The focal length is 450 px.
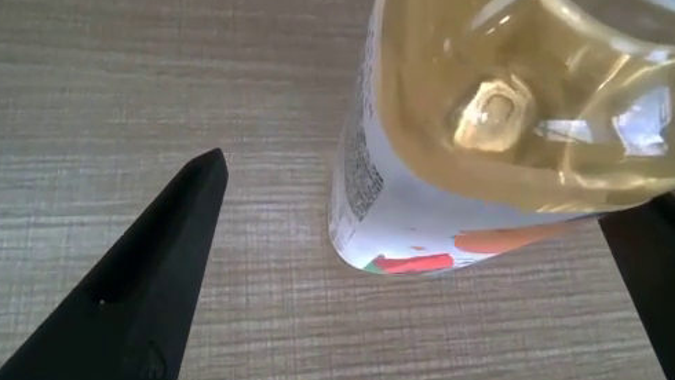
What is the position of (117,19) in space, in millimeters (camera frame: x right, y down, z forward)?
(-104, -81, 218)

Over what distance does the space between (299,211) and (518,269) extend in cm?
10.5

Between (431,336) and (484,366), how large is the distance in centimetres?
2.6

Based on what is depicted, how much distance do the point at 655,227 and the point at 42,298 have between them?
20.8 cm

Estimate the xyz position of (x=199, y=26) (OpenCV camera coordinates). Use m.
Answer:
(-0.067, -0.080, 0.222)

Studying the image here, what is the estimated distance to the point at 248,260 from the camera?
0.195 metres

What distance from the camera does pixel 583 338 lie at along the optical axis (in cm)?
19.7

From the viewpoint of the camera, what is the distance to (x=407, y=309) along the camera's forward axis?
0.639 feet

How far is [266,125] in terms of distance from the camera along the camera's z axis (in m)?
0.212

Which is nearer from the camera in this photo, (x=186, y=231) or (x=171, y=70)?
(x=186, y=231)

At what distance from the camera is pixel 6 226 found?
18.9cm

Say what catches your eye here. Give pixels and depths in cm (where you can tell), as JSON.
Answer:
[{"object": "loose bottle", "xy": [546, 90]}, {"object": "counter", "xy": [106, 62], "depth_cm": 21.2}]

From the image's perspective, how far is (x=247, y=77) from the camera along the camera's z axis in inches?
8.56

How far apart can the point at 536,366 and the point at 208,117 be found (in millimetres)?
185

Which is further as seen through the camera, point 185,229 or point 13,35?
point 13,35

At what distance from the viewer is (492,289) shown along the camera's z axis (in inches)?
7.89

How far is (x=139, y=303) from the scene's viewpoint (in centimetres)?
7.7
